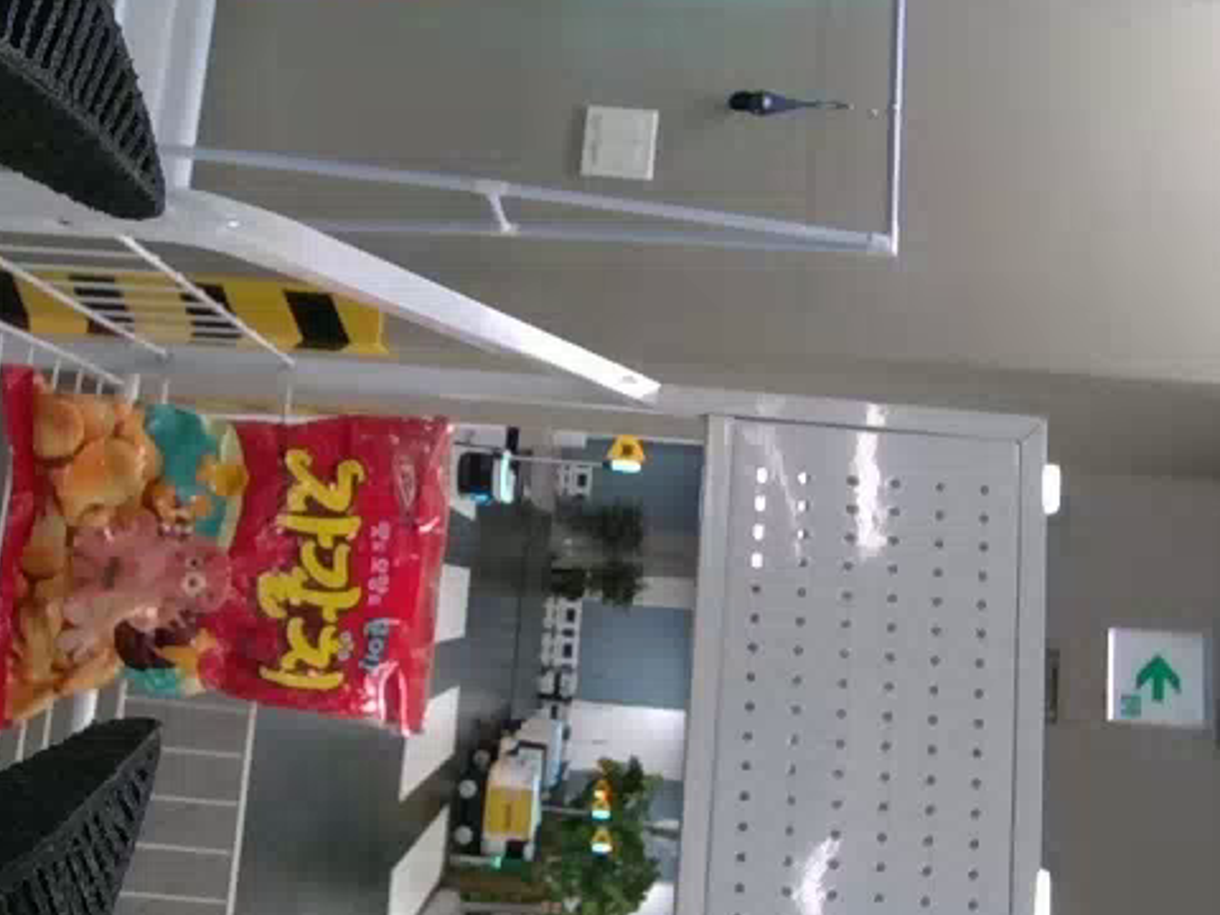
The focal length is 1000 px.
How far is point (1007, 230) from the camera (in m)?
1.61
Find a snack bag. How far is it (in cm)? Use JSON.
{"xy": [191, 552], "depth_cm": 48.6}
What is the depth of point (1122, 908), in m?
2.37
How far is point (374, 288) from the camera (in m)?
0.39
